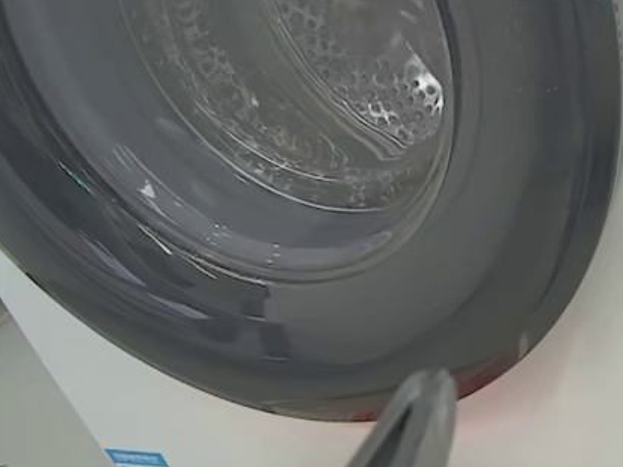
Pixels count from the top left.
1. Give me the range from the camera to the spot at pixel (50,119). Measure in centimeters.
About 56.1 centimeters.
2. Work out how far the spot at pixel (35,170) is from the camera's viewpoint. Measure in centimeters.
About 56.4 centimeters.
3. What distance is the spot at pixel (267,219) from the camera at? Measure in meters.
About 0.562 meters.
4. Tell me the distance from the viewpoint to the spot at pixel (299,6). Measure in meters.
About 0.479 meters.
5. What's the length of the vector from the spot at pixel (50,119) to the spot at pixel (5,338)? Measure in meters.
About 0.911 meters.
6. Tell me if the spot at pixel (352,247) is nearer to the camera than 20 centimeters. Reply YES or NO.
NO.
